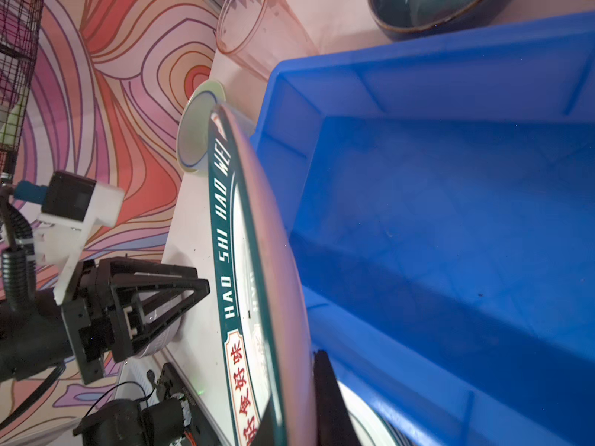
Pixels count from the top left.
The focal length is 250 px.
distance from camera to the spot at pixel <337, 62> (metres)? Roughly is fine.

Somewhere near 0.22 m.

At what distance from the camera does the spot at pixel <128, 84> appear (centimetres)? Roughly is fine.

The spot at pixel <128, 84> sits about 53 cm away.

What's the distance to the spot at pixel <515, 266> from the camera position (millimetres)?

It's 196 mm away.

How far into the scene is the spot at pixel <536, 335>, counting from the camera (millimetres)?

About 184 mm from the camera.

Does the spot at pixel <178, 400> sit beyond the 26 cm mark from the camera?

yes

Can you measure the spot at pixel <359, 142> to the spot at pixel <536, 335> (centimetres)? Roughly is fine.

Approximately 23 cm.

